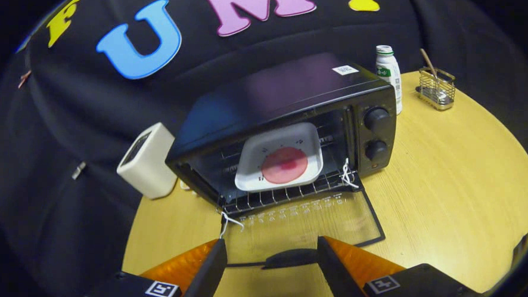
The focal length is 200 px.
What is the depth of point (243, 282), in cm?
26.2
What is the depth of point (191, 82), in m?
0.607
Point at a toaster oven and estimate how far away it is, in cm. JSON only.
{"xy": [310, 110], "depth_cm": 20.7}
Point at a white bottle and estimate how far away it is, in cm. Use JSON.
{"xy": [387, 65], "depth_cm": 32.4}
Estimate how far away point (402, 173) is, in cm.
30.2
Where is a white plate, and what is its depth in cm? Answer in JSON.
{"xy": [299, 136], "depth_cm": 34.2}
